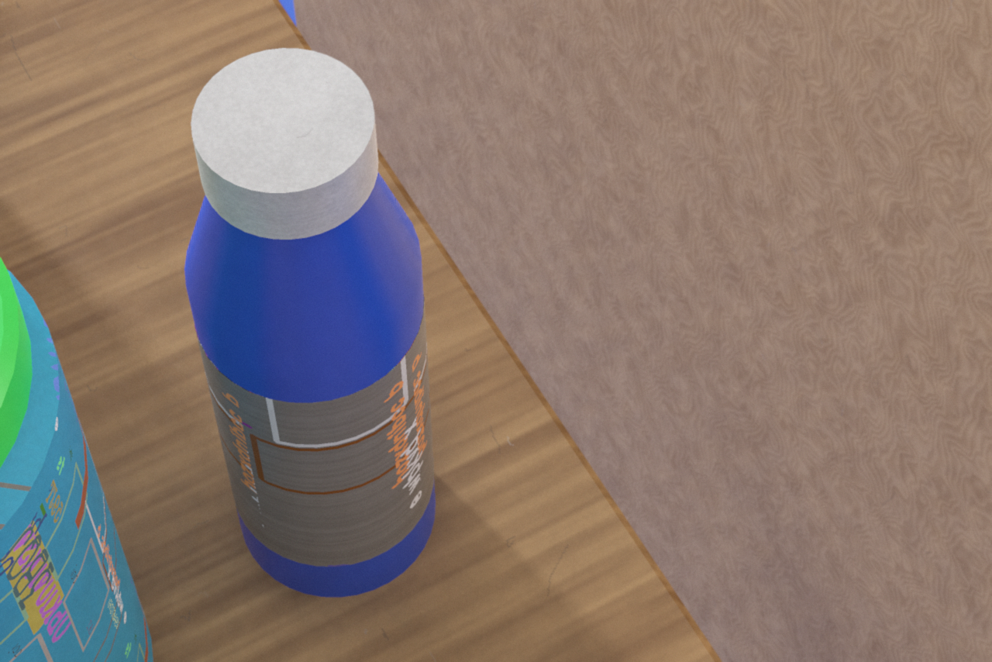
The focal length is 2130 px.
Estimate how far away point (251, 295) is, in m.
0.365
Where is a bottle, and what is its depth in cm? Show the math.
Position in the image: (311, 325)
Opposite edges: (196, 331), (424, 314)
Span in pixels = sqrt((424 - 196)**2 + (331 - 314)**2) = 229 px
Physical span ~ 4.2 cm
Distance = focal length * physical span / span in pixels = 2130 * 4.2 / 229 = 39.1 cm
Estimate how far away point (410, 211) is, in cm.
50.7
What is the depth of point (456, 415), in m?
0.477
